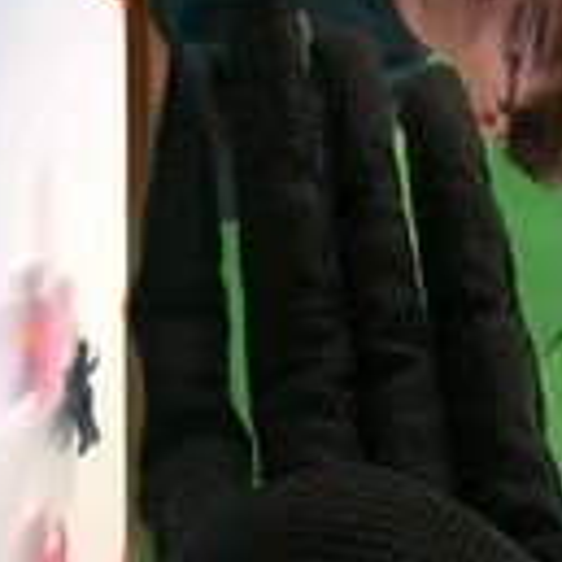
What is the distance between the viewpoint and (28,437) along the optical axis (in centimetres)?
34.3

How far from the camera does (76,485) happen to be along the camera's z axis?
0.404m

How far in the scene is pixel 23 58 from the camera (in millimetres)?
320

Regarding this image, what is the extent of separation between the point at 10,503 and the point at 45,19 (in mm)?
171

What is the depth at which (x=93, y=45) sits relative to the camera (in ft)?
1.309

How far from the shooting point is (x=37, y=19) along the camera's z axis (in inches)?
13.04

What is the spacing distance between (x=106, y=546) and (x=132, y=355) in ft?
0.326

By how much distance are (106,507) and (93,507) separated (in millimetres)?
26

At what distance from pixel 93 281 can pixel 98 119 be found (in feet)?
0.235

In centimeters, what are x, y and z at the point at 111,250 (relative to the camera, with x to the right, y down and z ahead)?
(-14.1, -1.5, 44.6)

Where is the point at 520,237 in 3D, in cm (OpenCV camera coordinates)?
(72.4, -7.3, 139.4)

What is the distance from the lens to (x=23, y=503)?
0.341 metres

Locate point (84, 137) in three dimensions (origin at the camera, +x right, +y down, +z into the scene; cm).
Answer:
(-14.4, -6.1, 39.5)

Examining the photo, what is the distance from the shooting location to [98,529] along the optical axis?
444 mm

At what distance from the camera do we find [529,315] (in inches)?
55.57

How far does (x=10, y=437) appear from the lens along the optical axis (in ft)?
1.071
